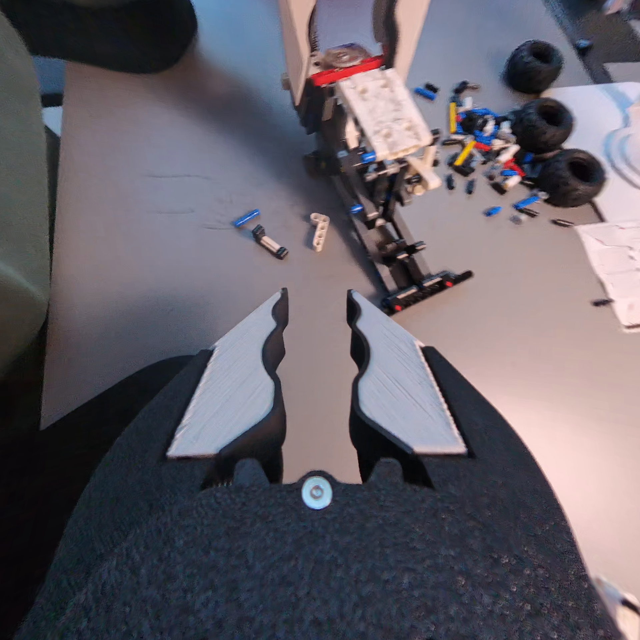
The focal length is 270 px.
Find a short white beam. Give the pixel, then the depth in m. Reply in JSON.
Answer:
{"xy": [319, 231], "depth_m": 0.226}

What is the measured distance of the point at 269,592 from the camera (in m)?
0.040

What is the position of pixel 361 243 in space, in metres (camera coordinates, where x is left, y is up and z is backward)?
(-0.034, 0.064, -0.224)

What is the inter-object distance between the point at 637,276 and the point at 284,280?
1.052ft

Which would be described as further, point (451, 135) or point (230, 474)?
point (451, 135)

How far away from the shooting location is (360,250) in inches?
9.17

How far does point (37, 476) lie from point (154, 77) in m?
0.345

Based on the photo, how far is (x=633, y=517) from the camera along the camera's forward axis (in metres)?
0.192

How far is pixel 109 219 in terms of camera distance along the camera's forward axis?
21.8 cm

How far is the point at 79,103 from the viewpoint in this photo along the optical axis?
24.6 centimetres

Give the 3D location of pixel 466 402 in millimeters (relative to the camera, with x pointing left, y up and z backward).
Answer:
(-41, -23, -75)

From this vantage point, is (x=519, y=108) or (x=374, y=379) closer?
(x=374, y=379)

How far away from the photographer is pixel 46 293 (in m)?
0.185

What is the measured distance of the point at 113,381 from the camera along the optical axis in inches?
7.32

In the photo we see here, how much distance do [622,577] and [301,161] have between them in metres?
0.397

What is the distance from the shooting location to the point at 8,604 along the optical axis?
0.441 feet

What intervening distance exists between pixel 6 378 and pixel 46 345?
1.10 inches

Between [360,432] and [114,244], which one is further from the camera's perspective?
[114,244]
